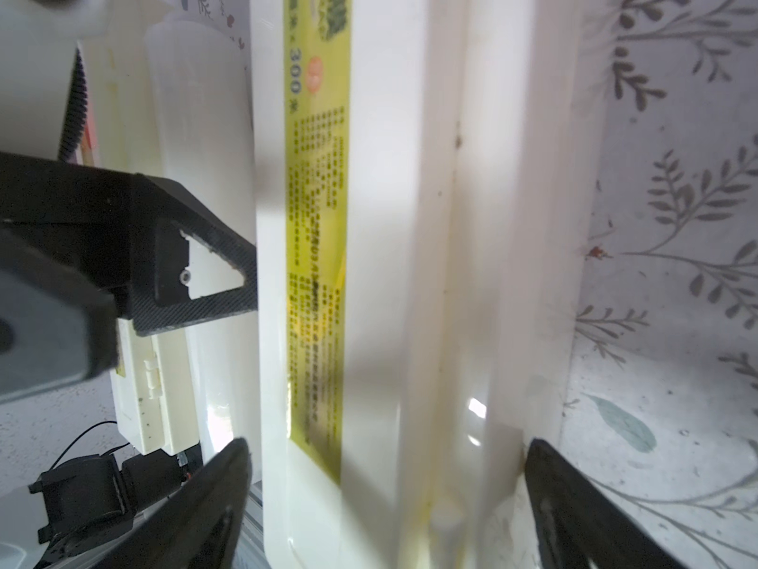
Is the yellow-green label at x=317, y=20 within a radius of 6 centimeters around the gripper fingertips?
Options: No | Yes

No

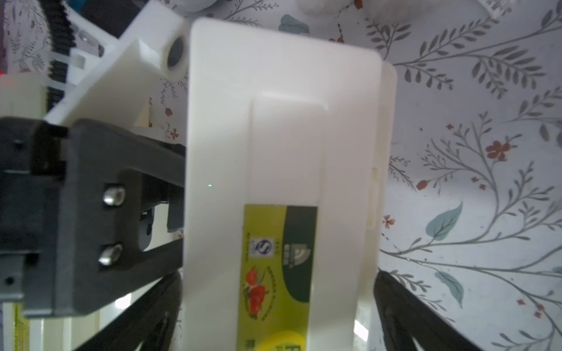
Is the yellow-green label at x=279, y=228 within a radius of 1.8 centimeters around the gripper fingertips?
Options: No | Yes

No

